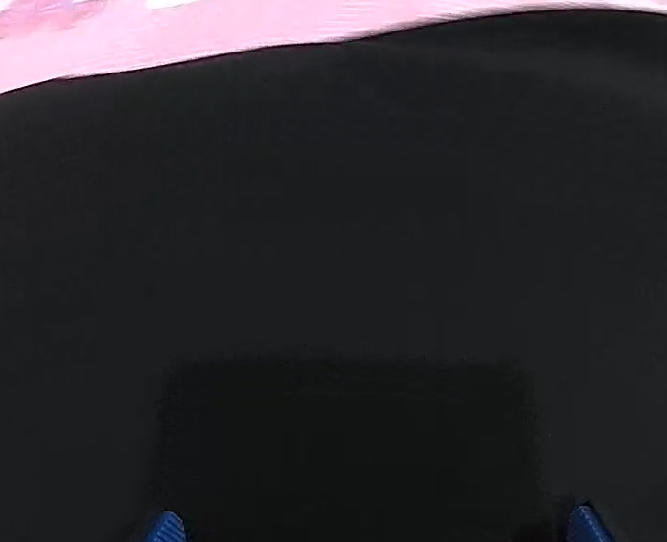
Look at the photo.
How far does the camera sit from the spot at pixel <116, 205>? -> 18.4 centimetres
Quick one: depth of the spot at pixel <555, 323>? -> 14.9 centimetres
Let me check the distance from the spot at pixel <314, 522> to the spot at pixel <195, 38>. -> 24.6 centimetres
